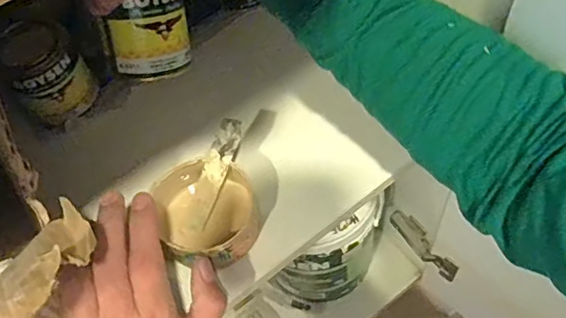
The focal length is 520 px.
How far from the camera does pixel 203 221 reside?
1.417 ft

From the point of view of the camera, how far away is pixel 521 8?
0.335m

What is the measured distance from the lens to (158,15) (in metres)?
0.410

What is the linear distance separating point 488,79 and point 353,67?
0.086 m

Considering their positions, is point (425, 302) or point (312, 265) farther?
point (425, 302)

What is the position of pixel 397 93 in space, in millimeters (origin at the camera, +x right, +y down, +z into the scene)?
(76, -43, 345)

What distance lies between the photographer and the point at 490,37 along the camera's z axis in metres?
0.324

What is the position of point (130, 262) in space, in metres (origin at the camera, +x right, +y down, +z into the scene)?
(-0.097, 0.066, 0.331)

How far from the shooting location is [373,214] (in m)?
0.628

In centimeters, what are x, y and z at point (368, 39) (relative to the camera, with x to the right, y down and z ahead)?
(5.5, -7.7, 33.5)

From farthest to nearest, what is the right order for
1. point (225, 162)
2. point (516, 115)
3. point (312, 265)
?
point (312, 265), point (225, 162), point (516, 115)

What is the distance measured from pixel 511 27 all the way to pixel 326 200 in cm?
19.5

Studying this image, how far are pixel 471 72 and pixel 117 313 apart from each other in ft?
0.871

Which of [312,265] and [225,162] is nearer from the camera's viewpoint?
[225,162]

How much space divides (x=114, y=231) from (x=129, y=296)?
43 mm

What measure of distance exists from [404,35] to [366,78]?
0.133 feet

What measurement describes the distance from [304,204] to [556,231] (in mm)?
213

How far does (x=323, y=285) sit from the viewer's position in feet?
2.395

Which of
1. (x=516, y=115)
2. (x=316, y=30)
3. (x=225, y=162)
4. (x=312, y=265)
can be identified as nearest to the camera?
(x=516, y=115)

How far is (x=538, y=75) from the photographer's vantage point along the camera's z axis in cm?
32.1

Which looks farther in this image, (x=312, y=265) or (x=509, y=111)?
(x=312, y=265)

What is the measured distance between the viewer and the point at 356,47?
0.342 metres

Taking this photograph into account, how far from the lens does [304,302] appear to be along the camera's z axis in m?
0.785
